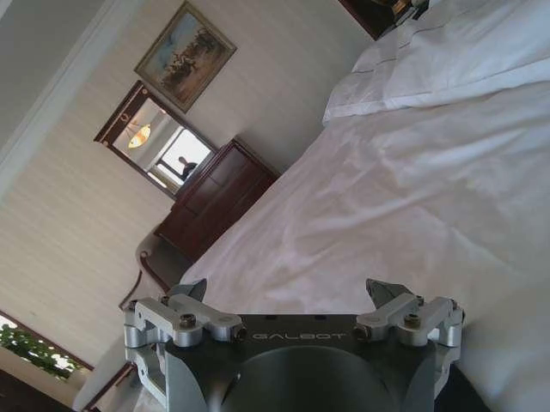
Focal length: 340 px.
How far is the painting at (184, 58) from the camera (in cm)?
319.4
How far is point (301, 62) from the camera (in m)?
3.232
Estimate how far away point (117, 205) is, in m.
3.565
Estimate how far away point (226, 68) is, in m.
3.223
